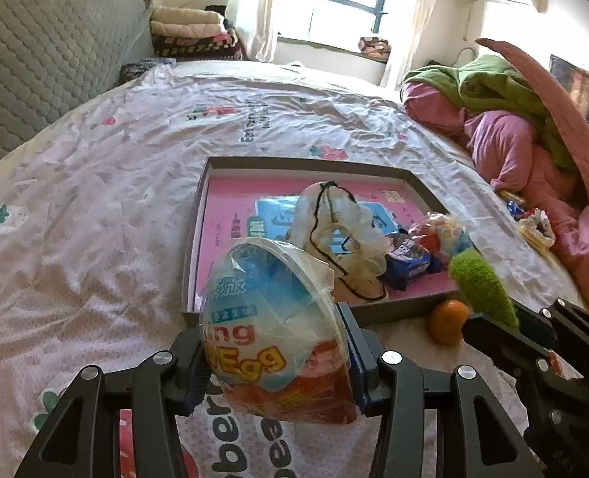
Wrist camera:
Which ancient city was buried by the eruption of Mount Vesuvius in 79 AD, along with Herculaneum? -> Pompeii
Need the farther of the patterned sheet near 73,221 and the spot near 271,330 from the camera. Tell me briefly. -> I'd go with the patterned sheet.
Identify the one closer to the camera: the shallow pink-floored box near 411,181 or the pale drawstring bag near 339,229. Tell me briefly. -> The pale drawstring bag is nearer the lens.
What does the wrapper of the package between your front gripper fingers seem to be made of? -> It seems to be made of thin, shiny plastic.
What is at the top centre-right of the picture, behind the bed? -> It is a window with light coming through it.
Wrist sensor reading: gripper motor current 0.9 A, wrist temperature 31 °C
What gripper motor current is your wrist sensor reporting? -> 0.9 A
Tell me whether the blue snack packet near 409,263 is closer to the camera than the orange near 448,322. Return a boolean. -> false
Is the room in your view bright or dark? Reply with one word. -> Bright
